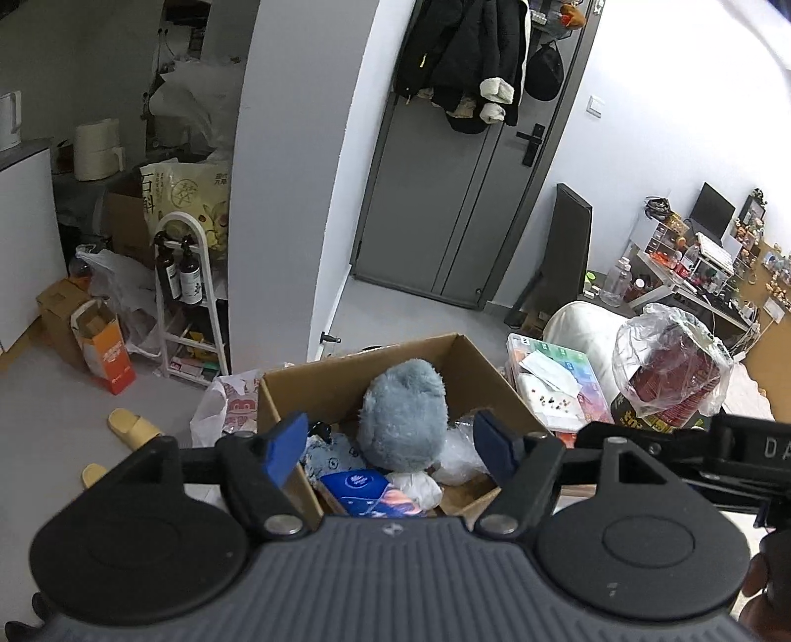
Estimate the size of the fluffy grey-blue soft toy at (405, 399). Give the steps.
Physical size ≈ 9.5 cm
Edges: (397, 471), (410, 360)
Size in the image = √((410 - 397)² + (471 - 360)²) = 112 px
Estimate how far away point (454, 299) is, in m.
1.99
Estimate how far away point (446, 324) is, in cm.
183.5
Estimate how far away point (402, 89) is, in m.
1.29
